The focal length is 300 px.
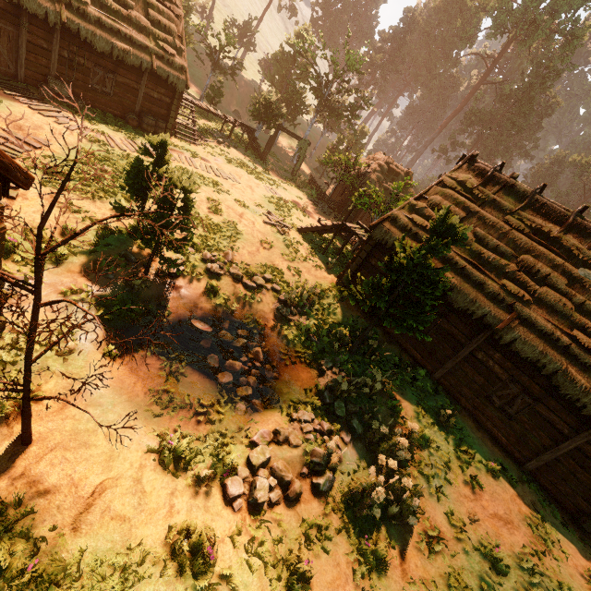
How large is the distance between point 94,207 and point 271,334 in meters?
7.89

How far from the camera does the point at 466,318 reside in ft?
37.1

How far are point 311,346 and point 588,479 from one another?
9.78 m

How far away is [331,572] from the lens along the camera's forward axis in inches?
235

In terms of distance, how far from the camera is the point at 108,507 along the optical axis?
5051 millimetres

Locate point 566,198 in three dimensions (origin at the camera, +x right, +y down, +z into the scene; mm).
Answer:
(53426, -19204, 58250)

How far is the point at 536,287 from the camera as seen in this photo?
10.6m

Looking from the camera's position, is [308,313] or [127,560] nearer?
[127,560]

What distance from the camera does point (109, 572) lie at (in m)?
4.47

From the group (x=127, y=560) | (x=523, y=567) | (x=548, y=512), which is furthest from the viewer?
(x=548, y=512)

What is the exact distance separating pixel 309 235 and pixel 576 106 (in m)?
95.7

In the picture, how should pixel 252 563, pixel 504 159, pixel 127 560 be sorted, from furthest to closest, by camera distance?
pixel 504 159, pixel 252 563, pixel 127 560

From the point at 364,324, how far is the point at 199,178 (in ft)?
39.6

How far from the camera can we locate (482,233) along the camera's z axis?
39.3ft

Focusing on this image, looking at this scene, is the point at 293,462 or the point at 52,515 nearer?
the point at 52,515

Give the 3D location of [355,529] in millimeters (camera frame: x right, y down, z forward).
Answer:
(1412, 5465, 6898)

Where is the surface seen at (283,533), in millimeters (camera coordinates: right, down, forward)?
(-242, 4982, 6191)

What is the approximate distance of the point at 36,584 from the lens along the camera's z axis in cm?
410

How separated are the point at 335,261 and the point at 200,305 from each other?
26.0 ft

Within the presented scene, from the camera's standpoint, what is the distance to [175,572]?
4.71 meters

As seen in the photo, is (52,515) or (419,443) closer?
(52,515)

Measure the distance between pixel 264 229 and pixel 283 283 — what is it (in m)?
4.07

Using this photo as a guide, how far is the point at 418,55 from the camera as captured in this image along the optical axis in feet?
192
